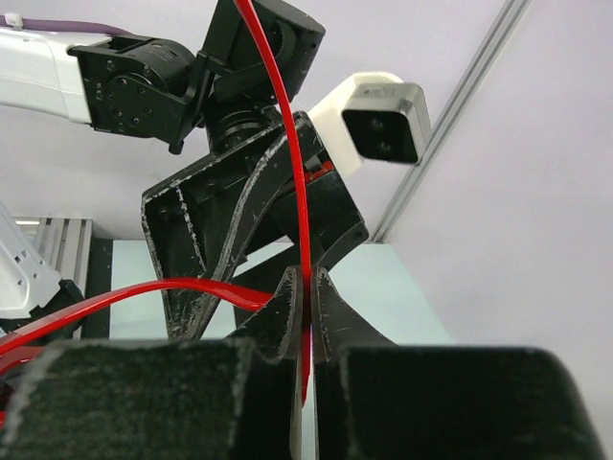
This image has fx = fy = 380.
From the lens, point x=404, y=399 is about 0.031 meters away.
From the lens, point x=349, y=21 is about 0.661 meters away.
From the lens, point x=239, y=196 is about 0.195 meters away.
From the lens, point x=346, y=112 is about 0.217 meters away.
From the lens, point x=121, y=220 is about 0.787 meters away.
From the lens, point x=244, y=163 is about 0.197 meters away.
